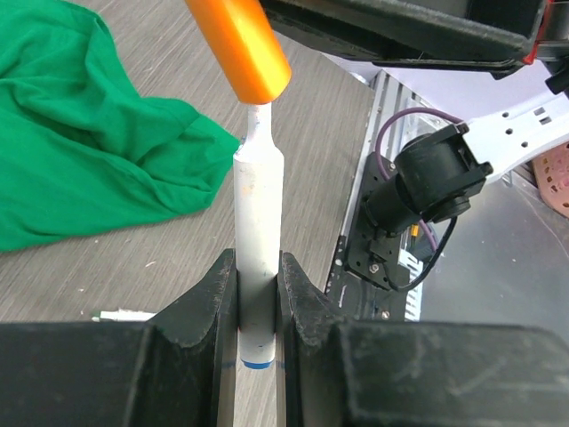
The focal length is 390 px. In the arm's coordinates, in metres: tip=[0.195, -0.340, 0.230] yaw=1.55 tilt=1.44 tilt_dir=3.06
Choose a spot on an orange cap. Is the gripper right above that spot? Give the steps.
Orange cap: pixel (232, 20)
Where the gripper would land: (150, 362)
Gap right in the picture ≈ -0.042 m (as if seen from straight overhead; perspective puts the point's pixel right of the landing spot)
Gap up in the picture ≈ 0.003 m
Picture right, in the arm's axes = (cos(yaw), sin(yaw)) = (cos(1.55), sin(1.55)) = (0.021, 1.000)
Picture up, in the arm's axes = (-sin(yaw), cos(yaw)) = (-1.000, 0.021)
Move = gap right × picture right + gap up × picture up = -0.042 × (0.021, 1.000) + 0.003 × (-1.000, 0.021) = (-0.004, -0.042) m
New position = tip + move = (0.195, -0.340) + (-0.004, -0.042) = (0.191, -0.382) m
Length of the move = √((-0.004)² + (-0.042)²) = 0.042 m
Lined up (within 0.02 m)? 0.042 ≥ 0.02, so no
